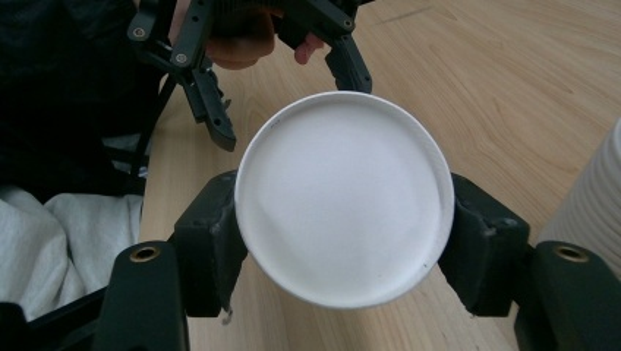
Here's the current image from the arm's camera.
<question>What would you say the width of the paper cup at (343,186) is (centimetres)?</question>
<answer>Something like 5.4 cm.</answer>
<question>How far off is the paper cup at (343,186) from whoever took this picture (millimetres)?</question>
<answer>Somewhere near 82 mm.</answer>
